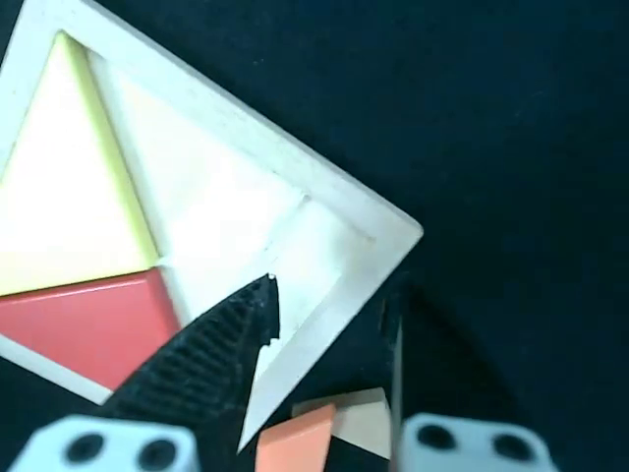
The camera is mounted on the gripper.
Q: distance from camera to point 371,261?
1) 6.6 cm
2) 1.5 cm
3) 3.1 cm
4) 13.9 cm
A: 4
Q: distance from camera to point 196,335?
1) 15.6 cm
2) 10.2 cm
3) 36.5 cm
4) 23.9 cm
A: 2
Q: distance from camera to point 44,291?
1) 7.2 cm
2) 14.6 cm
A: 2
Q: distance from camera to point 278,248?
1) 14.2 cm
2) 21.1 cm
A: 1
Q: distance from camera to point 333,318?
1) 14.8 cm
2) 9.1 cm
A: 1
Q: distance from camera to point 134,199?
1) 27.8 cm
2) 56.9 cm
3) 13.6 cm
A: 3
